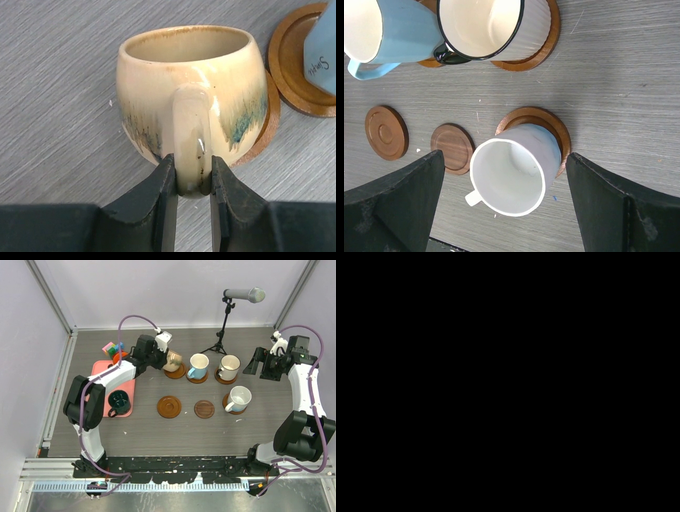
Estimate how far from the lens the round brown wooden coaster seen at x=271, y=118 is. (in millimeters) A rough figure will do. Format: JSON
Answer: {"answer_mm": 237}
Is it the beige glazed ceramic mug seen at x=192, y=84 or the grey wood-grain worktop seen at x=24, y=71 that's closer to the camera? Format: JSON
Answer: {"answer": "beige glazed ceramic mug"}
does the point at x=75, y=47 exceed 100 mm in distance from the camera
Format: JSON
Answer: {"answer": true}
